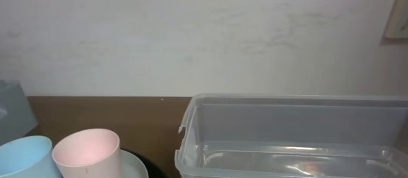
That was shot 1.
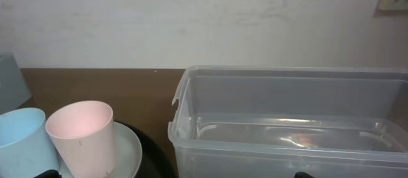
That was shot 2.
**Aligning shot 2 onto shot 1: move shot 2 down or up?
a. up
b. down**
b. down

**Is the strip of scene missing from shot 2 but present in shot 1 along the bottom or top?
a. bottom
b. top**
b. top

